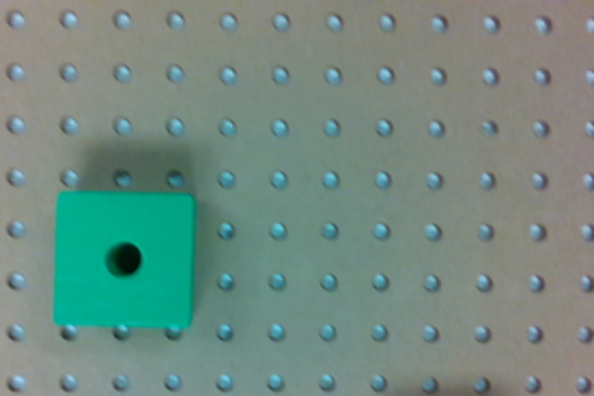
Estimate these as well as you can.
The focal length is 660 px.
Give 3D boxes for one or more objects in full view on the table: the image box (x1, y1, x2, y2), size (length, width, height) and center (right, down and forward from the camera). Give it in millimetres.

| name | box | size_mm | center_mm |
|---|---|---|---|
| green block | [54, 192, 196, 327] | [60, 59, 31] | [-77, 28, 301] |

